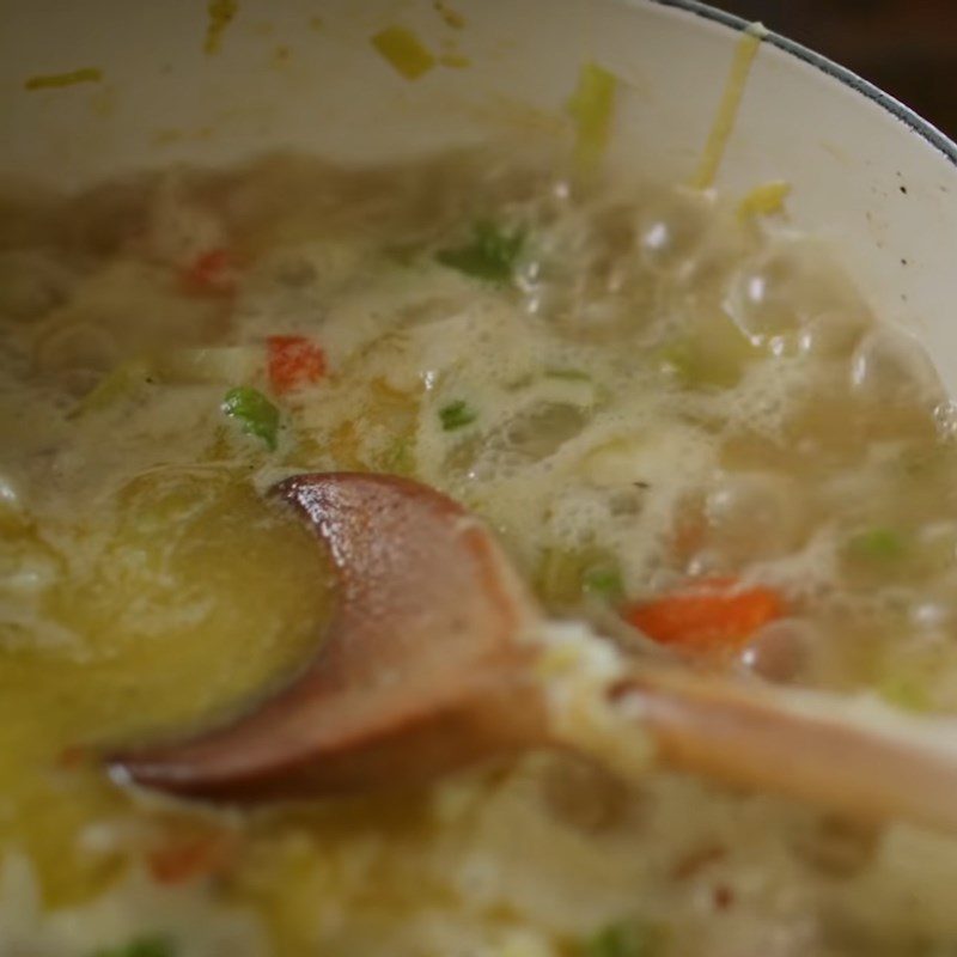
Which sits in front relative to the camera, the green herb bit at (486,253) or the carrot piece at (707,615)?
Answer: Looking at the green herb bit at (486,253) and the carrot piece at (707,615), the camera sits closer to the carrot piece.
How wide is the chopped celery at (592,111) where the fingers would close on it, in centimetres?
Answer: The true width of the chopped celery at (592,111) is 0.7 cm.
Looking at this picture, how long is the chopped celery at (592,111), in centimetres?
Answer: The overall length of the chopped celery at (592,111) works out to 1.6 cm.
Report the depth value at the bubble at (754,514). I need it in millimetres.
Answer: In this image, the depth of the bubble at (754,514) is roughly 324 mm.
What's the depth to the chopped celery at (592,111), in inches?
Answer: The range from the camera to the chopped celery at (592,111) is 14.2 in.
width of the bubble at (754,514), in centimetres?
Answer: The estimated width of the bubble at (754,514) is 1.4 cm.
